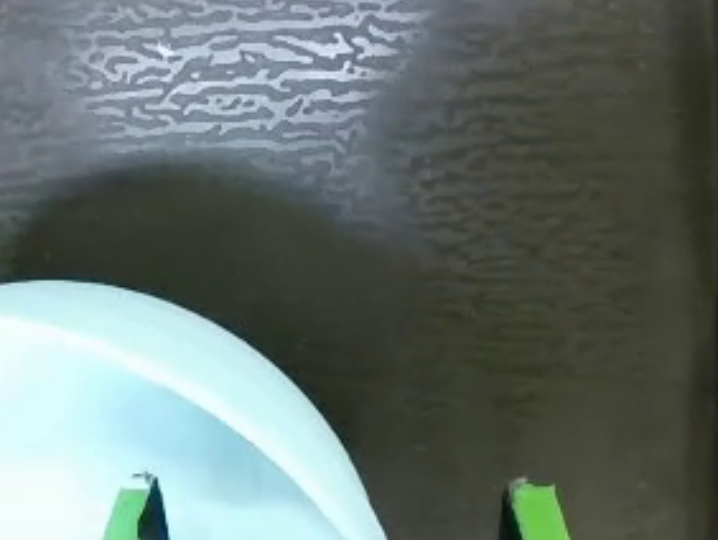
> Which one's nearer, the light blue bowl @ (6, 490) or the point at (291, 413)?
the point at (291, 413)
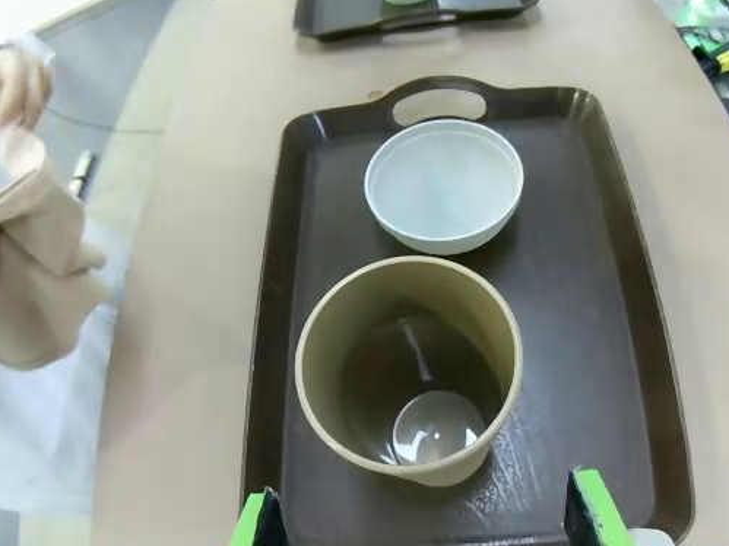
> Which one's nearer, the point at (174, 199) or the point at (696, 196)?
the point at (696, 196)
